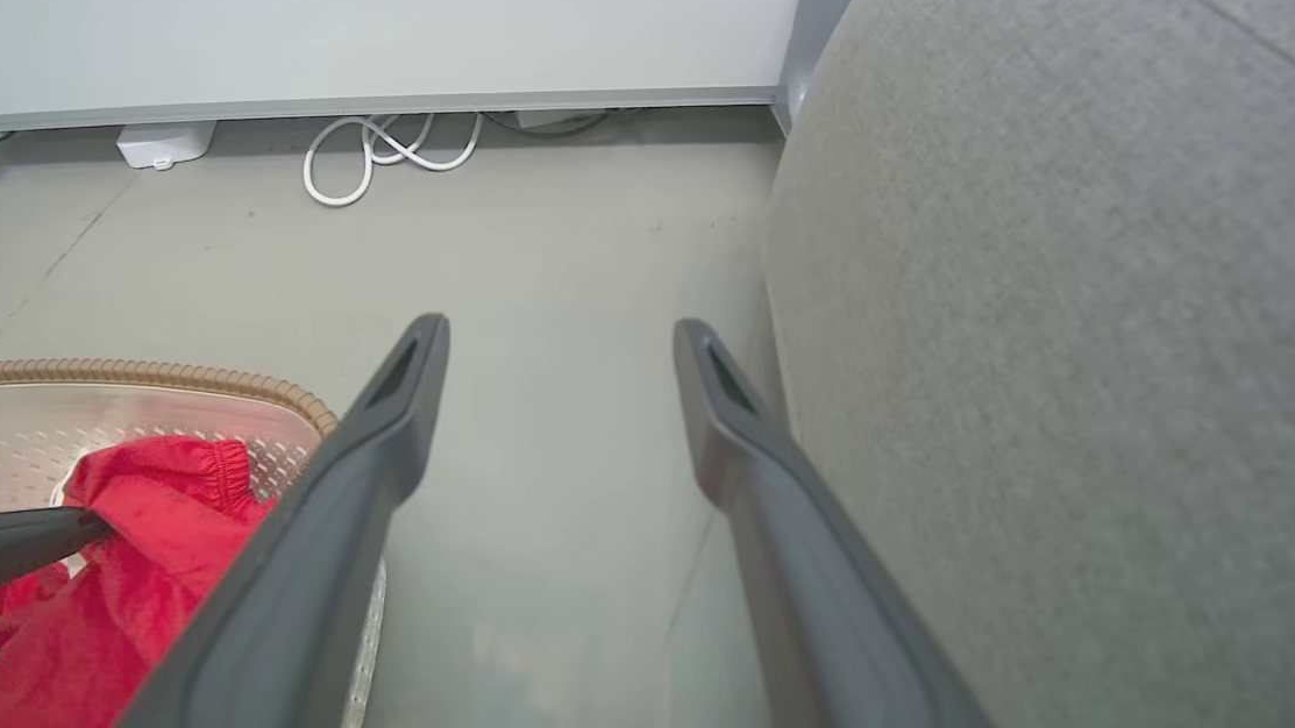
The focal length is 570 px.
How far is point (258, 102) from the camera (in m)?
0.595
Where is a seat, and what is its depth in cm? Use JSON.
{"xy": [1047, 299], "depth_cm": 13.0}
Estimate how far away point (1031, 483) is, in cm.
12.6
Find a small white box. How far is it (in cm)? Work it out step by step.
Pixel: (165, 140)
Edge pixels: (119, 149), (210, 144)
Size in pixels = √((210 − 119)² + (149 − 144)²) = 91 px
Physical size ≈ 9.9 cm
Distance = focal length × physical size ÷ size in pixels = 570 × 9.9 ÷ 91 = 62.0 cm
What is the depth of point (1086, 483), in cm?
11.3
